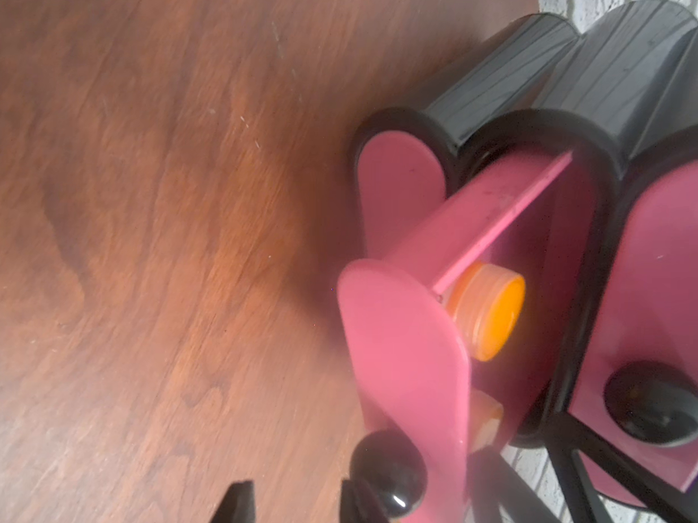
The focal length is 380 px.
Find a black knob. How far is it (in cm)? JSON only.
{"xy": [654, 400], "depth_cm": 15.0}
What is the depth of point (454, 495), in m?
0.149
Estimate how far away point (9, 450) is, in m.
0.125
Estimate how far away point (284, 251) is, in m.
0.195
